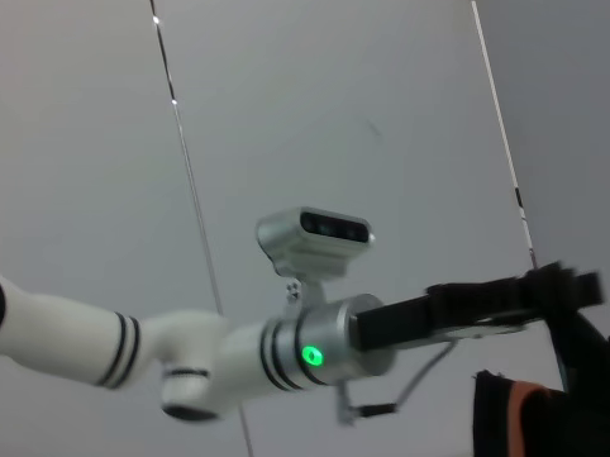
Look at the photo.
Point <442, 191> — depth, in meters? A rough figure will do. Digits only.
1.02
What is the depth value of point <372, 42>, in meters? A rough figure will do. Digits only.
1.01
Judge whether point <522, 85> lies more than 2 m away from the camera. Return a boolean.
false
